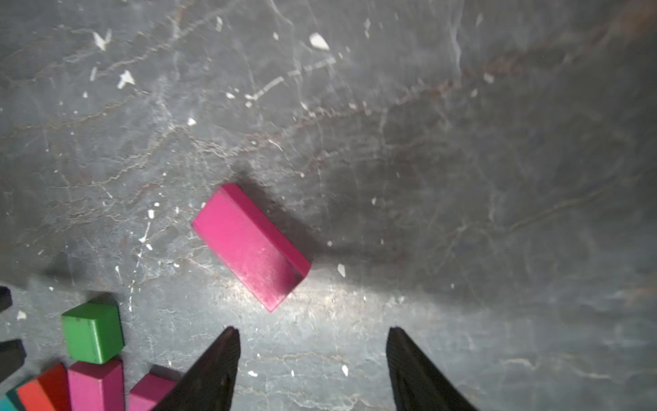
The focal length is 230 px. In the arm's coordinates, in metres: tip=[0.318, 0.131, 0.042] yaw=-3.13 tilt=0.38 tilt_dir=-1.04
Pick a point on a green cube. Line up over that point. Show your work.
Green cube: pixel (91, 331)
Spot straight below the gripper: (329, 297)
Gap right in the image ≈ -0.149 m
Gap up in the image ≈ -0.031 m
Image right, in the arm's axes = (cos(yaw), sin(yaw)) = (cos(-3.13), sin(-3.13)) = (-1.000, -0.012)
Image up, in the arm's axes = (-sin(yaw), cos(yaw)) = (0.012, -1.000)
Move = gap right × image right + gap up × image up = -0.149 × (-1.000, -0.012) + (-0.031) × (0.012, -1.000) = (0.149, 0.033) m
Goal = tip + move = (0.318, 0.131) + (0.149, 0.033) = (0.467, 0.164) m
Distance to move = √(0.149² + 0.033²) = 0.153 m
Already lined up (within 0.02 m)? 0.153 ≥ 0.02, so no
